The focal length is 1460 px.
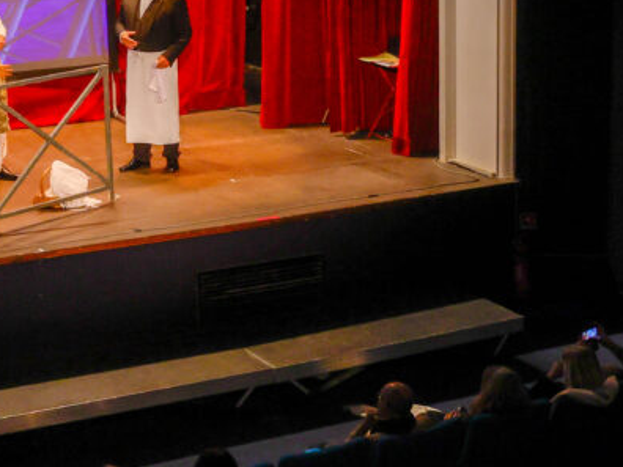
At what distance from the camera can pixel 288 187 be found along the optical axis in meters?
8.33

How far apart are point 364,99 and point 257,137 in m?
0.78

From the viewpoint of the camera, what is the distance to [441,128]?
8918mm

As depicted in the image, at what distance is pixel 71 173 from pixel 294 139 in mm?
2047

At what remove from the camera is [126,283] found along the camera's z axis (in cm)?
743

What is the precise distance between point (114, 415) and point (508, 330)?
7.09 ft

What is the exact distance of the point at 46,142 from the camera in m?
7.70

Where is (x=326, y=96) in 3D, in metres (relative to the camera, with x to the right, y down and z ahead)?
(0.11, -0.95, 10.12)

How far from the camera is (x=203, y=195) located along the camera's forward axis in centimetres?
821

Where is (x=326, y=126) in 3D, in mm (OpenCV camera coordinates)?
(107, -744, 10115)

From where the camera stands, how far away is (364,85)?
9.87 m

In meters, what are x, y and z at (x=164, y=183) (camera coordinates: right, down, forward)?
(-0.85, -0.29, 8.55)

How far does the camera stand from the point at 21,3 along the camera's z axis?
971 centimetres

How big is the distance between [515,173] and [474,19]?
0.94 m

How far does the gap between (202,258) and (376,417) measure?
226cm

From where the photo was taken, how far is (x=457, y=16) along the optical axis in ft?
28.5

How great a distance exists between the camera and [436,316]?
790 centimetres
